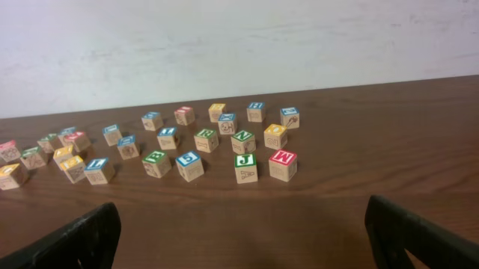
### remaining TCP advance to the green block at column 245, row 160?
It's 22.3 centimeters.

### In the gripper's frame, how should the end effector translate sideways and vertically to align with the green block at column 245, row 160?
Go 1.0 centimeters right and 10.5 centimeters down.

